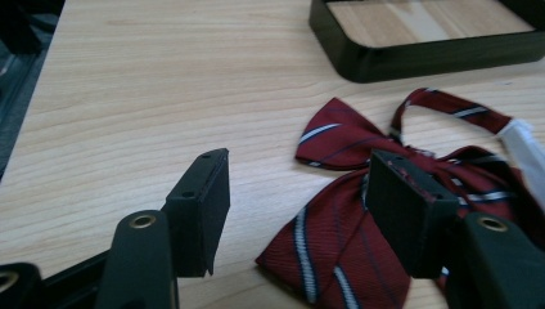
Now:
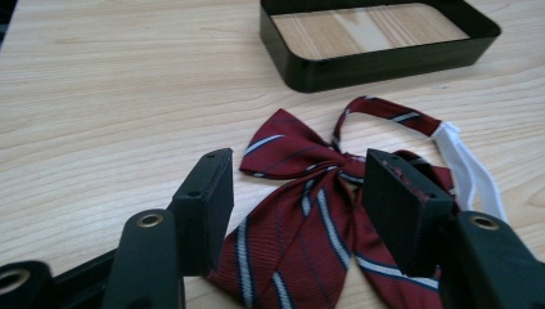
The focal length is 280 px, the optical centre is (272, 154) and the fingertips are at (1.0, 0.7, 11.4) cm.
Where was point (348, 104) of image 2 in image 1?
[408, 96]
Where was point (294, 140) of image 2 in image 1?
[352, 131]
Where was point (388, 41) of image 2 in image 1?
[446, 33]
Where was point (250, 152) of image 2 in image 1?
[304, 140]
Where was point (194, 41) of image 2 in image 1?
[242, 27]
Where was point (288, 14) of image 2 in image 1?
[339, 2]
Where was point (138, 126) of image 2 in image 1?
[188, 109]
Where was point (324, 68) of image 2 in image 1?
[379, 58]
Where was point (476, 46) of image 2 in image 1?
[541, 41]
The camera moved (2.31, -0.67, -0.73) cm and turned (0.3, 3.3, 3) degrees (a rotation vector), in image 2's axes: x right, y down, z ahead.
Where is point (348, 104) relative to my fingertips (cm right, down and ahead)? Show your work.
Match in image 1: (408, 96)
Lens distortion: small
Corrected for the turn = (408, 96) rotated by (-0.3, -3.3, -3) degrees = (385, 93)
Parallax in x = 385 - 348 = 37 px
Pixels from centre = 385 - 272 = 113 px
Depth = (focal length * move right - pixels from centre * move ahead) / parallax = (280 * 2.31 - 113 * (-0.73)) / 37 = (646.8 - (-82.49)) / 37 = 729.29 / 37 = 19.7 cm
Right of the camera = (x - centre x) * depth / focal length = (348 - 272) * 19.7 / 280 = 5.3 cm
Down from the camera = (y - centre y) * depth / focal length = (104 - 154) * 19.7 / 280 = -3.5 cm
From the fingertips = (right, down, depth) - fingertips = (5.3, -3.5, 19.7) - (1.0, 0.7, 11.4) = (4.3, -4.2, 8.3) cm
Is that point where the fingertips would close? no
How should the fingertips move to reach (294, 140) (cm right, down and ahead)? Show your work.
Match in image 1: (352, 131)
Lens distortion: small
Corrected for the turn = (352, 131) rotated by (-0.3, -3.3, -3) degrees = (334, 129)
Parallax in x = 334 - 294 = 40 px
Pixels from centre = 334 - 272 = 62 px
Depth = (focal length * move right - pixels from centre * move ahead) / parallax = (280 * 2.31 - 62 * (-0.73)) / 40 = (646.8 - (-45.26)) / 40 = 692.06 / 40 = 17.3 cm
Right of the camera = (x - centre x) * depth / focal length = (294 - 272) * 17.3 / 280 = 1.4 cm
Down from the camera = (y - centre y) * depth / focal length = (140 - 154) * 17.3 / 280 = -0.9 cm
From the fingertips = (right, down, depth) - fingertips = (1.4, -0.9, 17.3) - (1.0, 0.7, 11.4) = (0.4, -1.6, 5.9) cm
Is that point where the fingertips would close? no
